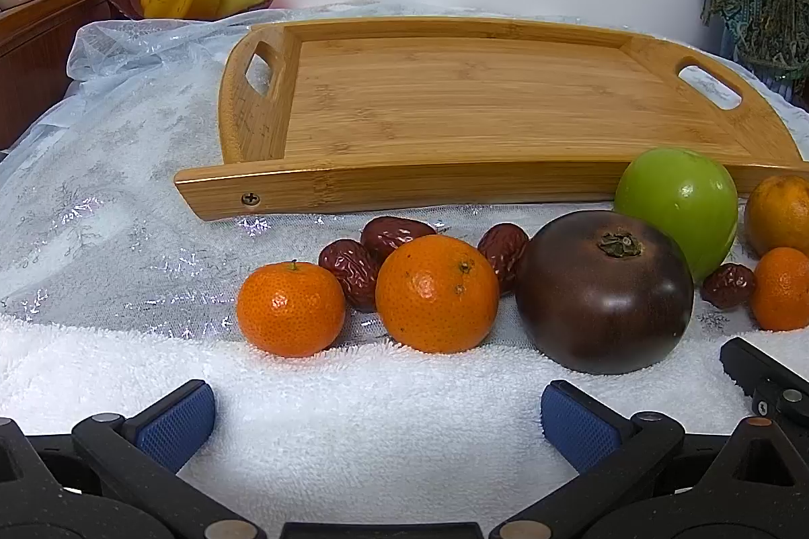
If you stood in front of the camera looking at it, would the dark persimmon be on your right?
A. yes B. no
B.

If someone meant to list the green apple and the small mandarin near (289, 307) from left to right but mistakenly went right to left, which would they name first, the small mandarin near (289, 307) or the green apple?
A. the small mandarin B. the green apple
B.

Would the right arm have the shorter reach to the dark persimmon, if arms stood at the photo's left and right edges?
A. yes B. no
A.

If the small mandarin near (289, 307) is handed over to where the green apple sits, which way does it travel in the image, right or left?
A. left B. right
B.

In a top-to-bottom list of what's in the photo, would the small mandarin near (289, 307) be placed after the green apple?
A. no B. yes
B.

